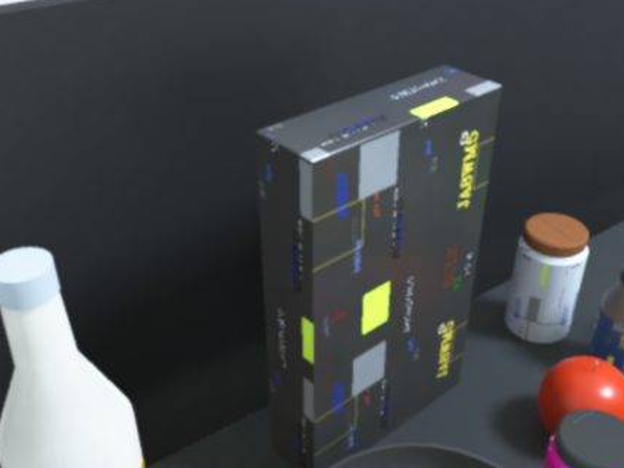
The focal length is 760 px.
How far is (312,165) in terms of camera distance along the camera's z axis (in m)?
0.47

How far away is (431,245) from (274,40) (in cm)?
20.7

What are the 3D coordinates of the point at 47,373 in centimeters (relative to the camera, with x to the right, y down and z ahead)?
(-13.7, 7.2, 40.0)

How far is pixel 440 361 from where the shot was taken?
686 mm

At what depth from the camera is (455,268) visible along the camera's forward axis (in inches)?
24.93

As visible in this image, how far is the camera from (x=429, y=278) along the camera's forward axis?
61.2 centimetres

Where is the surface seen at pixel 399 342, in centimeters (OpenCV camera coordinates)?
(7.2, 8.9, 62.2)

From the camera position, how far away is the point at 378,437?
0.67 meters

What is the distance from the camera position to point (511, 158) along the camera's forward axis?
0.89m

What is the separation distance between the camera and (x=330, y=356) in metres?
0.56

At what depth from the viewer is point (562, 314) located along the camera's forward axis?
75.4 cm

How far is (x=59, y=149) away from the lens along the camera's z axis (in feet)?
1.82

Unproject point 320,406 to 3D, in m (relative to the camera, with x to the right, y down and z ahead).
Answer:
(0.006, 0.133, 0.583)
